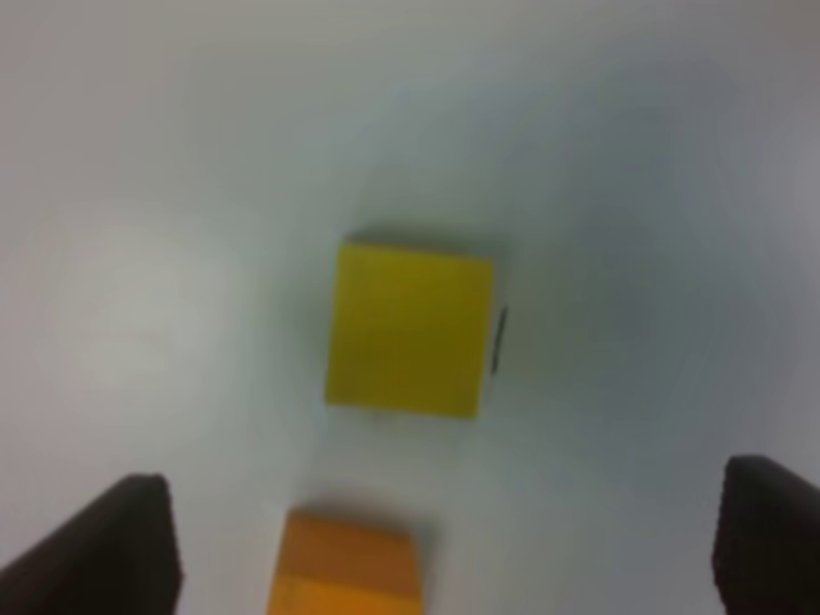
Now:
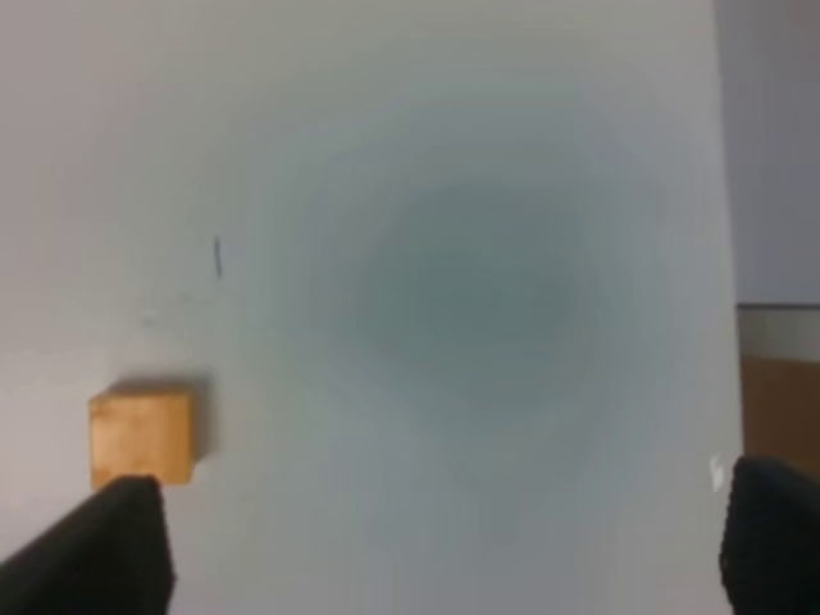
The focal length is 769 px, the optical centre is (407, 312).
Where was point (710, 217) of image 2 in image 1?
out of view
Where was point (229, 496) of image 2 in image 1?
out of view
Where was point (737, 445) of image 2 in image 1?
out of view
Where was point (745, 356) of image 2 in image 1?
out of view
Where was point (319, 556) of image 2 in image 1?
out of view
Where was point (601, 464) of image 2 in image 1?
out of view
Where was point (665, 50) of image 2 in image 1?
out of view
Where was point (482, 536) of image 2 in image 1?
out of view
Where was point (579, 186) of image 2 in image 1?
out of view
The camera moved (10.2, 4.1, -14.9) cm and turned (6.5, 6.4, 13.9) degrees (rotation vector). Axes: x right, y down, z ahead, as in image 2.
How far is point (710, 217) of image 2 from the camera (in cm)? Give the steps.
In image 1: out of view, so can't triangulate
Depth ~ 43.1 cm
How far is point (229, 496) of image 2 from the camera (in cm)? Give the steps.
In image 1: out of view, so can't triangulate
Depth ~ 37.6 cm
